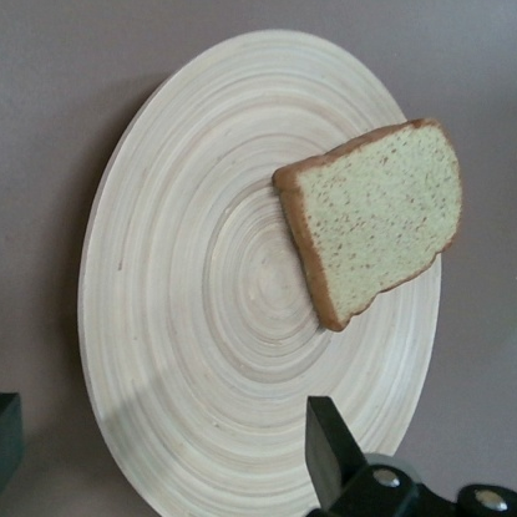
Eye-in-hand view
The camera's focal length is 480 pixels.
Q1. Where is the bread at (370,206) left-right relative to the gripper fingers, and how far? [cm] Digits only. Positive means left.
A1. -12.6

Q2. Do I correct left or right to get aligned with the round wooden plate at (207,351)?
A2. right

Q3. Looking at this photo, what's the depth of the bread at (370,206)? [cm] Digits only.
A3. 32.0

Q4. Along the tool's up/down axis, how far is the bread at (370,206) from the gripper's pointing line? [cm] Digits only. Positive means up.
A4. 6.0

